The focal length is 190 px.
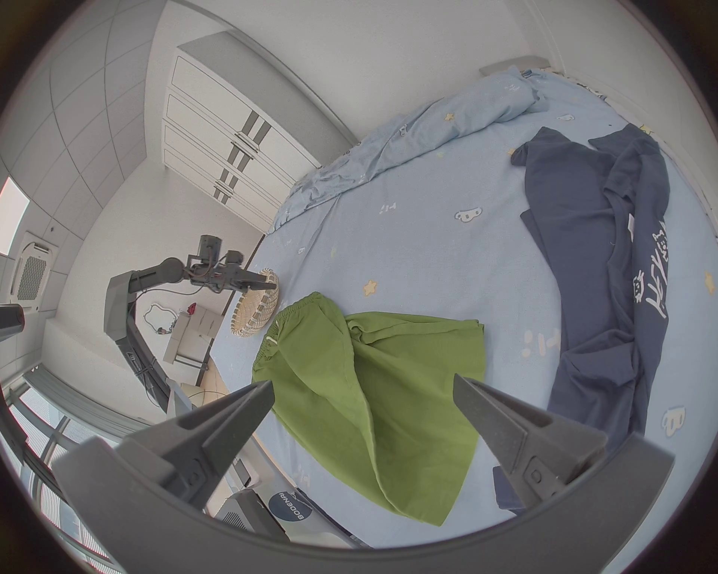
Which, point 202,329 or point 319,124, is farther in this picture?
point 202,329

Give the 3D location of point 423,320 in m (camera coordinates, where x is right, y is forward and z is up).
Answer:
(0.095, 0.272, -0.047)

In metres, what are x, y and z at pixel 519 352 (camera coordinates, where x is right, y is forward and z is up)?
(0.189, 0.178, -0.076)

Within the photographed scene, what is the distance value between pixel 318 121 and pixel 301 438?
6.196 feet

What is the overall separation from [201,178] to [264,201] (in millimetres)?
871

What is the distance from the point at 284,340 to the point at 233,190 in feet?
7.017

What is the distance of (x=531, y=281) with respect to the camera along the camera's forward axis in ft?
0.661

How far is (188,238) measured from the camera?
254.4cm

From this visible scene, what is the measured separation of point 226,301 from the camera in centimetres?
308.7

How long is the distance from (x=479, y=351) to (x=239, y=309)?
2.714 feet

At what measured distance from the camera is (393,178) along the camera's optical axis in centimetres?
55.7

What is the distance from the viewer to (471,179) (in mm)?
346

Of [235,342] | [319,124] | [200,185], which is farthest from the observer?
[200,185]

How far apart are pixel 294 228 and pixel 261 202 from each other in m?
1.279

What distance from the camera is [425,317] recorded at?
0.271m

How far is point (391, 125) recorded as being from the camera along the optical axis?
650 mm

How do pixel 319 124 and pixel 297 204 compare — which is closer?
pixel 297 204

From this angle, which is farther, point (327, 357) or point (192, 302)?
point (192, 302)

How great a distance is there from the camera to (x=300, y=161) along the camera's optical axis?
1.280m

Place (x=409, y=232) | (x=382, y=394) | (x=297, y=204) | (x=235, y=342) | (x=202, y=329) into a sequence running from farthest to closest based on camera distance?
(x=202, y=329), (x=297, y=204), (x=235, y=342), (x=409, y=232), (x=382, y=394)

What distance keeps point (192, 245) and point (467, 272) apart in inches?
150.37

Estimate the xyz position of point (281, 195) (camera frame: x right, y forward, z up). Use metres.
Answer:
(-0.739, 1.688, 0.885)

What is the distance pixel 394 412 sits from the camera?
0.235m
